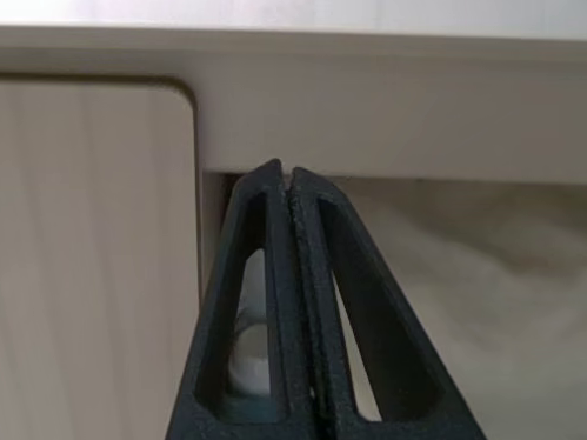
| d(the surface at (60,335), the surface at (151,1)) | 28 cm |
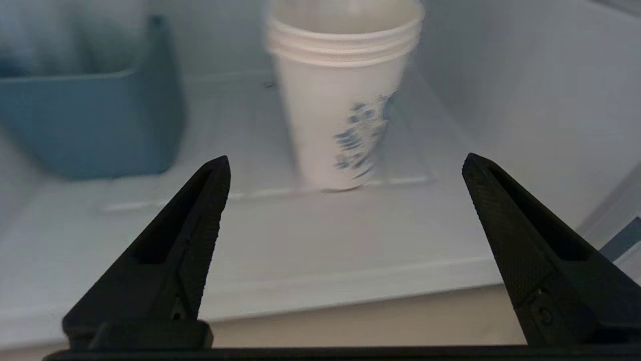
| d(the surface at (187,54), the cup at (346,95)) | 21 cm |
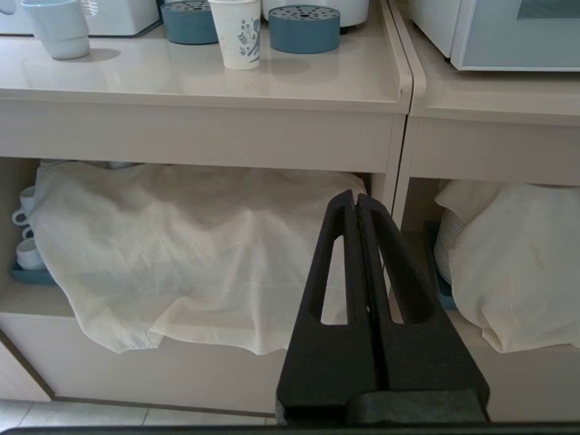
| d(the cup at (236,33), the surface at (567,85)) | 45 cm |
